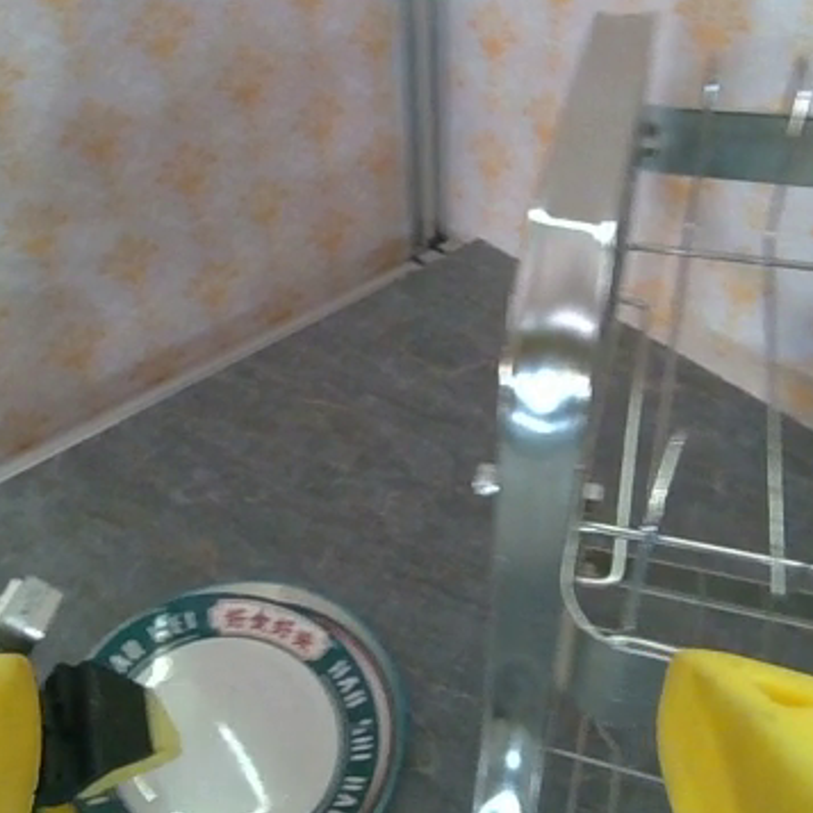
remaining stroke from the fingertips to the dish rack at column 577, row 798: 251 mm
vertical error from the tool axis to the dish rack at column 577, row 798, wrist view: 342 mm down
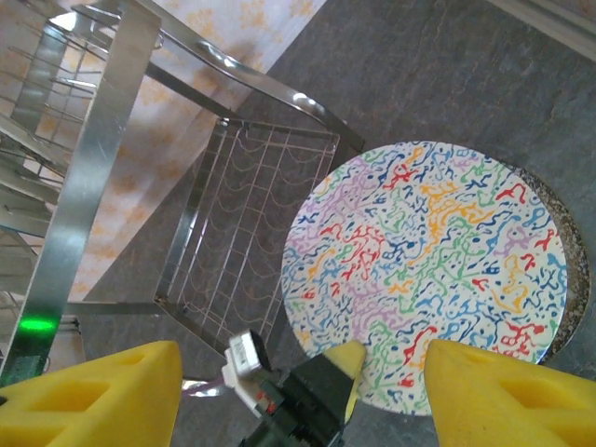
remaining stroke from the fingertips to the speckled plate at column 423, row 242: 226 mm
